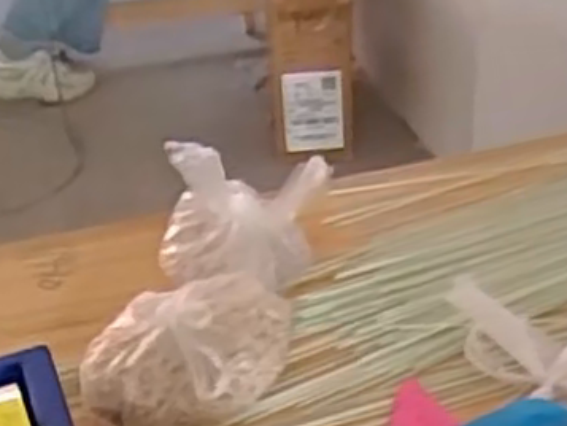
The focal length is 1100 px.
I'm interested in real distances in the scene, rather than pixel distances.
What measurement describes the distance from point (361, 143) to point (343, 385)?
1.49m

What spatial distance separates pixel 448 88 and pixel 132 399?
1.42 m

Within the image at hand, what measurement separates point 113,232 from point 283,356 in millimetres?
235

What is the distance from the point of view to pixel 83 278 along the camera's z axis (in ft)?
2.76

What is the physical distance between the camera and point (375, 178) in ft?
3.29

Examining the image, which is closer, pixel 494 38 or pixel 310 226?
pixel 310 226

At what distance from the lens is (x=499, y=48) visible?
139.5 cm

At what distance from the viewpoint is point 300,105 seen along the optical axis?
1.94 meters

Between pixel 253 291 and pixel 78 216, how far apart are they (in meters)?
1.35

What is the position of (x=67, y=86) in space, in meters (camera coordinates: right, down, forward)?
(-0.442, -0.257, 2.335)

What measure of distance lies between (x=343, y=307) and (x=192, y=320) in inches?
4.78

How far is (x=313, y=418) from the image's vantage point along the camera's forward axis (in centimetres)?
71.1

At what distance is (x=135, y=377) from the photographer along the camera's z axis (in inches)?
27.00

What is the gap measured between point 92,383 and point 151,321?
0.05 meters

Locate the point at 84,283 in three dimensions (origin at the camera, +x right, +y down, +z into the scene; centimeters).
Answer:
(-14.8, 5.4, 83.9)

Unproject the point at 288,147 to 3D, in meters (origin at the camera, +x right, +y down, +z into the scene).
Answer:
(0.010, -0.115, 1.963)

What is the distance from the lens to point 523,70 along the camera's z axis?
1334 millimetres

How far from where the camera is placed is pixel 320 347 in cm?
74.8

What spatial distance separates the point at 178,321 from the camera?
28.00 inches
